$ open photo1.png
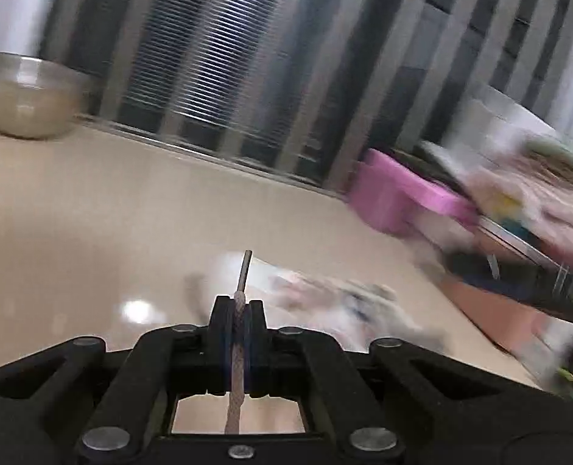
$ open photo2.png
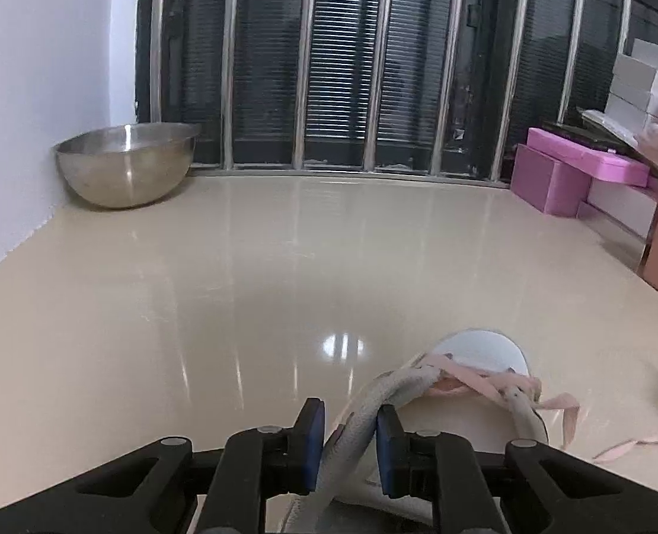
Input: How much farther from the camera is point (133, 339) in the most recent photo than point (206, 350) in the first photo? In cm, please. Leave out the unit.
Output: 23
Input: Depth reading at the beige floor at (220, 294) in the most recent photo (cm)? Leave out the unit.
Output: 40
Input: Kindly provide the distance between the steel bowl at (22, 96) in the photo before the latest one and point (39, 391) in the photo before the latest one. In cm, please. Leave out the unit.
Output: 64
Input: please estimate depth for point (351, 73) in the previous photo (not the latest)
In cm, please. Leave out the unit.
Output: 95
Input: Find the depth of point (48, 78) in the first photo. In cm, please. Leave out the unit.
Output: 69
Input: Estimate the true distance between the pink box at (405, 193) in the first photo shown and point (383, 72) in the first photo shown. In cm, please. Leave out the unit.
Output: 28
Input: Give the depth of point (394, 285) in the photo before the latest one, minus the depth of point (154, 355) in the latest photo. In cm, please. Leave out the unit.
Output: 37
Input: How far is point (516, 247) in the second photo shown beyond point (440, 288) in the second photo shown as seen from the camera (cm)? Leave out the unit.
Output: 11
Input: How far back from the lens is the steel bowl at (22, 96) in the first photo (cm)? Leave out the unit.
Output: 56
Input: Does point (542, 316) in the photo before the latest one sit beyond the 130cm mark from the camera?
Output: no
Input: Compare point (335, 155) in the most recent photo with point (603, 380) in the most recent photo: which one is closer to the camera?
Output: point (603, 380) in the most recent photo
